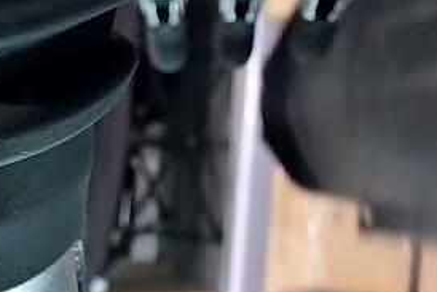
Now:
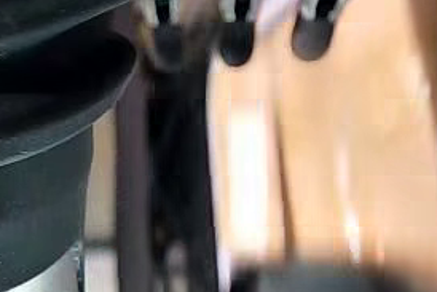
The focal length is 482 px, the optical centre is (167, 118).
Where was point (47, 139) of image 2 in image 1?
on the gripper
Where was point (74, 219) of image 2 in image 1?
on the gripper
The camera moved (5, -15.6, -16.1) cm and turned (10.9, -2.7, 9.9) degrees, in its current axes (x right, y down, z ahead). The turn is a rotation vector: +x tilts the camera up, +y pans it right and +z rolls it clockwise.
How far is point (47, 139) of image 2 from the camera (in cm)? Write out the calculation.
Match in image 1: it moves with the camera, so can't triangulate
Depth by eye ≈ 6.2 cm
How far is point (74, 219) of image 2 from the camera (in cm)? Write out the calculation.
Match in image 1: it moves with the camera, so can't triangulate
Depth by eye ≈ 8.3 cm
